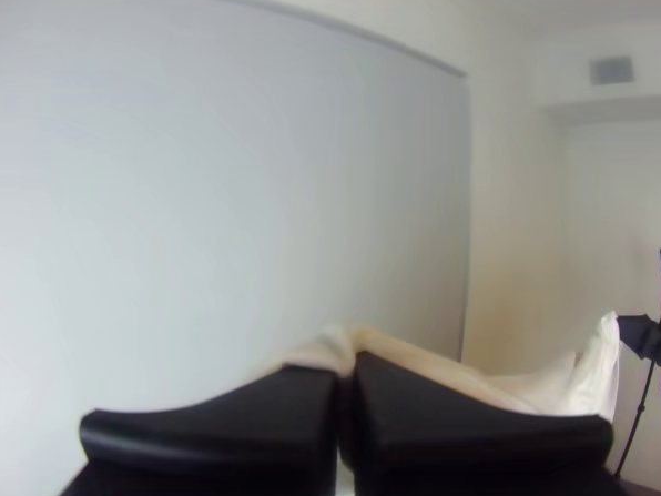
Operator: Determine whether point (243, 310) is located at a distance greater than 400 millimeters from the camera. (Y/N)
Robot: Y.
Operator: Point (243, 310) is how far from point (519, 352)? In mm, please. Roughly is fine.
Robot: About 1314 millimeters.
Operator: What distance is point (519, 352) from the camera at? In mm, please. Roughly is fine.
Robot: About 1561 millimeters.
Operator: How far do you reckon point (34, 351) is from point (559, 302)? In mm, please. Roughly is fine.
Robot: About 2097 millimeters.
